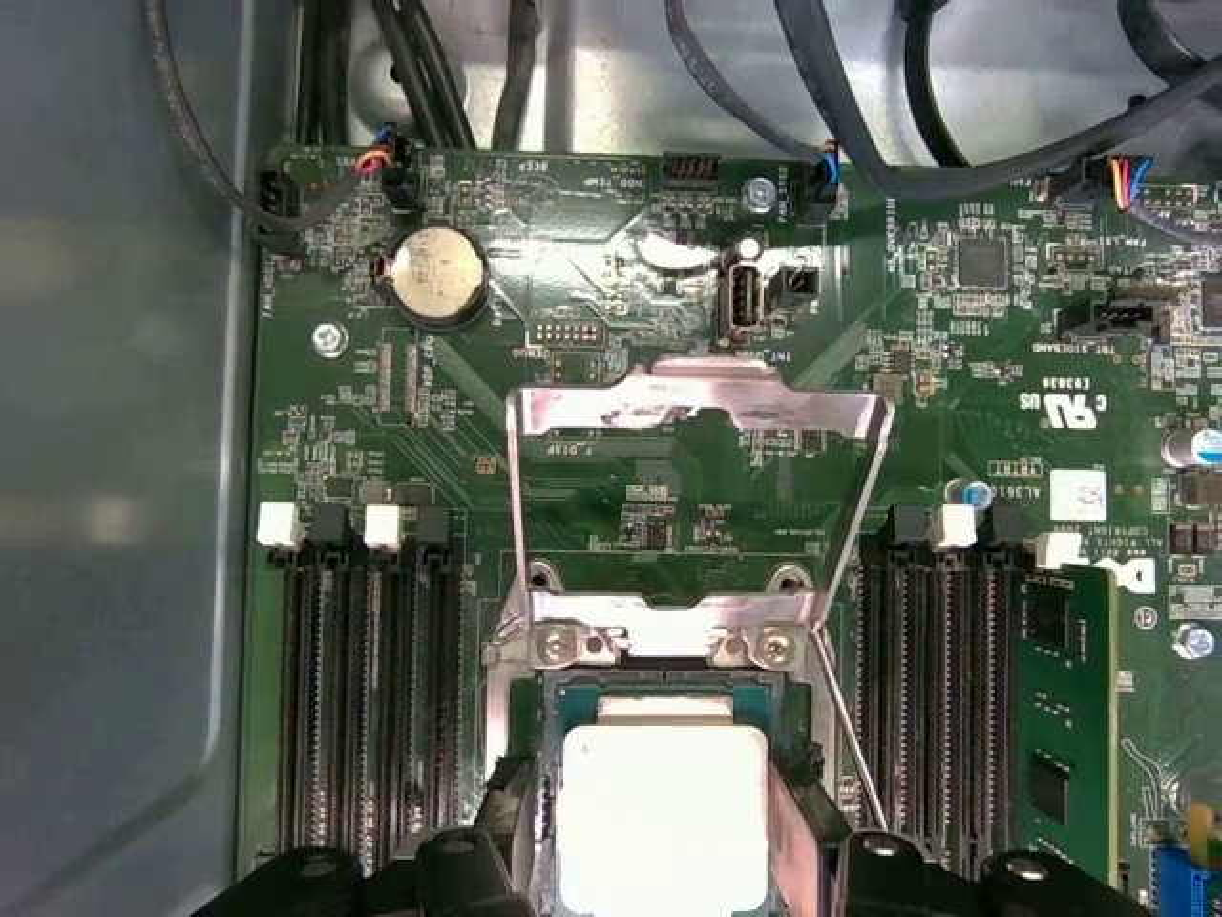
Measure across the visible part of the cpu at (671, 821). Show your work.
Actual size ≈ 4.1 cm
Opposite edges: (556, 821), (766, 821)
Size in the image = 766 − 556 = 210 px
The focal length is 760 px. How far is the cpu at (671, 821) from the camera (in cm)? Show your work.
Depth = focal length × actual size ÷ size in the image = 760 × 4.1 ÷ 210 = 14.8 cm
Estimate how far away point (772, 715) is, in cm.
15.8
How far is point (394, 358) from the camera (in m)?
0.166
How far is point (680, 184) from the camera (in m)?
0.169
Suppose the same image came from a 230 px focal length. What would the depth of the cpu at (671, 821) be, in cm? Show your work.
Depth = focal length × actual size ÷ size in the image = 230 × 4.1 ÷ 210 = 4.5 cm
